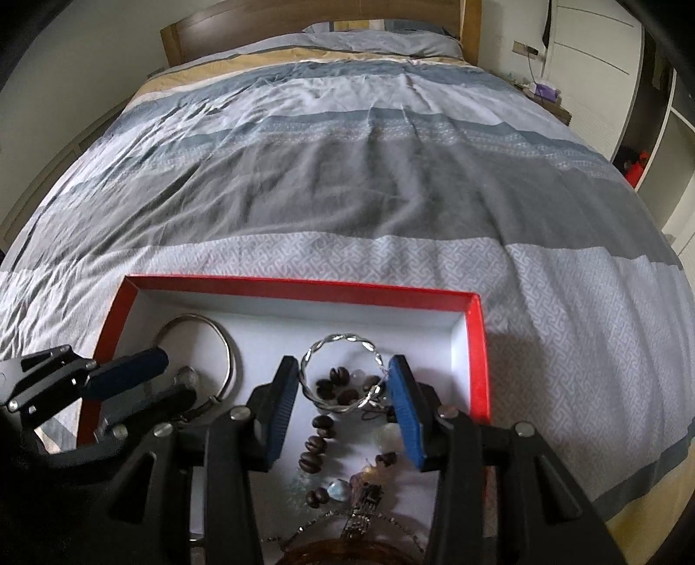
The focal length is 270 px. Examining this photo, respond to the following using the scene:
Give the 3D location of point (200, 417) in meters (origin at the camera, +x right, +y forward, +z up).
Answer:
(-0.078, 0.118, -0.068)

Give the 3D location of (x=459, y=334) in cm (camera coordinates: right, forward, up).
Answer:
(5.5, 11.8, -2.0)

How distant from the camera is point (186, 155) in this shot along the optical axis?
298mm

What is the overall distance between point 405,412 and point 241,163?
28.0cm

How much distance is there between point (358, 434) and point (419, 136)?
0.295 meters

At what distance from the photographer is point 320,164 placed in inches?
9.00

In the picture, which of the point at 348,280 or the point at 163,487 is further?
the point at 348,280

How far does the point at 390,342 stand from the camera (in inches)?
5.16

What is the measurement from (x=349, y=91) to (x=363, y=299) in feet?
1.503

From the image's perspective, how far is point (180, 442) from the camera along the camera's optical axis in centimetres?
6.3

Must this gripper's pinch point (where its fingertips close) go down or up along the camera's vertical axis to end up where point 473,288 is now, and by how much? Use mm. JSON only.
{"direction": "up", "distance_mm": 39}

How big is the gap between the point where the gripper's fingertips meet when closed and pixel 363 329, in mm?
21

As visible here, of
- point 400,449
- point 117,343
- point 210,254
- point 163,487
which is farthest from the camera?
point 210,254

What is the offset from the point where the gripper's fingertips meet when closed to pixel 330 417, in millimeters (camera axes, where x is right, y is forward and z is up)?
(-7, -15, -22)

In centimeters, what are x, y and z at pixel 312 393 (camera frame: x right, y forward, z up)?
(-1.5, 12.2, -4.9)

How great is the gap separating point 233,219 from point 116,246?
15.2 cm

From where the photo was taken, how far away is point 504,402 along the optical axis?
0.361 ft

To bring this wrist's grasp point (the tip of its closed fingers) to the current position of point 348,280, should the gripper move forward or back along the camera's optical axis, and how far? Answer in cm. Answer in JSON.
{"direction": "forward", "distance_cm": 2.2}

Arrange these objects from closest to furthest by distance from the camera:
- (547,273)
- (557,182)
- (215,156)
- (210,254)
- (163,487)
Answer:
1. (163,487)
2. (547,273)
3. (210,254)
4. (557,182)
5. (215,156)

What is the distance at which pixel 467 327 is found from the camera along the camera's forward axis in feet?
0.358

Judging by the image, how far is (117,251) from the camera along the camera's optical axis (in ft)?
0.654

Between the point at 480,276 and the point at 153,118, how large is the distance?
958 mm

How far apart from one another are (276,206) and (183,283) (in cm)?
10.1

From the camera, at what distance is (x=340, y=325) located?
138 mm

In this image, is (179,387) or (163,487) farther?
(179,387)

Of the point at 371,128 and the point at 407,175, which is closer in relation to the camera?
the point at 407,175

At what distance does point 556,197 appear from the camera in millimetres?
191
